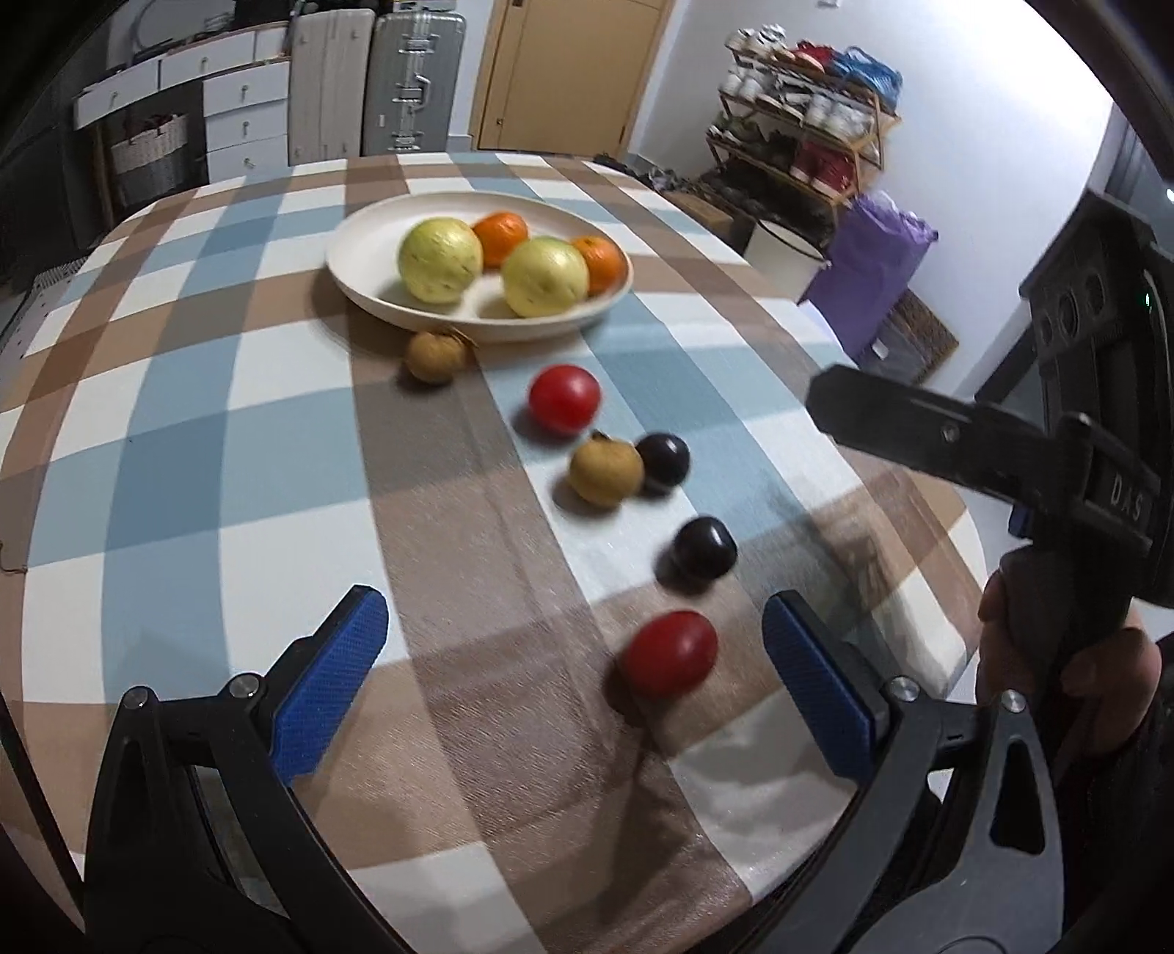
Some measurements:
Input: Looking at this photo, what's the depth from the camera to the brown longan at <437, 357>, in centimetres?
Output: 22.9 centimetres
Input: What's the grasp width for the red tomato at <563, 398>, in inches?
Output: 1.5 inches
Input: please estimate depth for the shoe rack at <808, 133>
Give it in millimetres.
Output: 1249 millimetres
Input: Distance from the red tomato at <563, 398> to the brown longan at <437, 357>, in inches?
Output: 2.8 inches
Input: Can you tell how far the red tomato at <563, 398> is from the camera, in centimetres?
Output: 22.4 centimetres
